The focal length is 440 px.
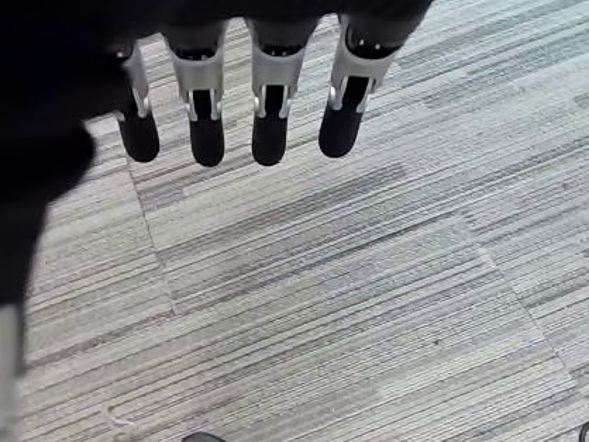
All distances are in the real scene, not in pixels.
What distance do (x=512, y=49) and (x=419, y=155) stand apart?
279 mm

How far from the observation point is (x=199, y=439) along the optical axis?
522 millimetres

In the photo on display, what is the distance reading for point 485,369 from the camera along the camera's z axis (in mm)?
587

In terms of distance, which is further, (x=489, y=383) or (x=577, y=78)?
(x=577, y=78)

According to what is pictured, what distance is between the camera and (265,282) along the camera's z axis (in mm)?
648

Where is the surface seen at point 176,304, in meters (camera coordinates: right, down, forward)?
(-0.174, 0.124, 0.633)

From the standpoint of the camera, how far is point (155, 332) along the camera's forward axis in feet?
2.025

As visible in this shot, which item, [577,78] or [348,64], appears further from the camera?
[577,78]

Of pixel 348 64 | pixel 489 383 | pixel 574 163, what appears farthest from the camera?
pixel 574 163

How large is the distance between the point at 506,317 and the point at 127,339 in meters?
0.529

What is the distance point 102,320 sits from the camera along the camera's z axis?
0.623 m

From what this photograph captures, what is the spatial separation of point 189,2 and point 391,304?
593 millimetres

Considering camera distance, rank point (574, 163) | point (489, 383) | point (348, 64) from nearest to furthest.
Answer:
point (348, 64) < point (489, 383) < point (574, 163)

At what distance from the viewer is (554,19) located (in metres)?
0.857

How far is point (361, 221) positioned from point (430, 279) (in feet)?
0.428

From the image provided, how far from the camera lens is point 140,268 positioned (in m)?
0.655

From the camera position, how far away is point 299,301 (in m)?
0.629

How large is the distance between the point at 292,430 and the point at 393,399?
0.451 feet

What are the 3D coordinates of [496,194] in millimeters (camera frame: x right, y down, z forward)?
(305, -38, 703)

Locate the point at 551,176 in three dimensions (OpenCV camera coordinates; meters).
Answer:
(0.392, -0.066, 0.718)

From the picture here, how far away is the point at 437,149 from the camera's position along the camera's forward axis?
74.0 centimetres

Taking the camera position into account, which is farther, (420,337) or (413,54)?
(413,54)

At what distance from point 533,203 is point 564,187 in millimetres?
56
